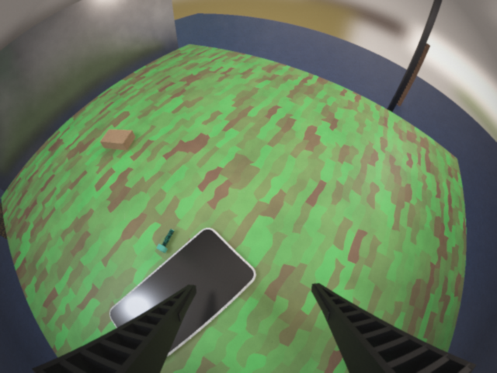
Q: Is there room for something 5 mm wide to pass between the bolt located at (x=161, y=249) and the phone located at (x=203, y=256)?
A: Yes
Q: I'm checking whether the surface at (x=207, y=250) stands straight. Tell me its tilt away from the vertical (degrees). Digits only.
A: 90
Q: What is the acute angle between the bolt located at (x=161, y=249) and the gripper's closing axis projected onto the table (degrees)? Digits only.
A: 68
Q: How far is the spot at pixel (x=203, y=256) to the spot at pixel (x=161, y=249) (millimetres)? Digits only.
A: 45
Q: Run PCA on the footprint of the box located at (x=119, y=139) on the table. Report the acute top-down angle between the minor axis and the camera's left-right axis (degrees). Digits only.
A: 82
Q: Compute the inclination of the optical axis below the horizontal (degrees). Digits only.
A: 58
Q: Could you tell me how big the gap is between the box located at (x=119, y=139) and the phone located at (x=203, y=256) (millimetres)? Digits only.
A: 189
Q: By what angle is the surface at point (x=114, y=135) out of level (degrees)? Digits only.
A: 0
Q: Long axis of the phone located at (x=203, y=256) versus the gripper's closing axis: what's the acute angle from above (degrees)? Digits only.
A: 46
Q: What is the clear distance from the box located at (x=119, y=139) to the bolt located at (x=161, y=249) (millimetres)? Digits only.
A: 164
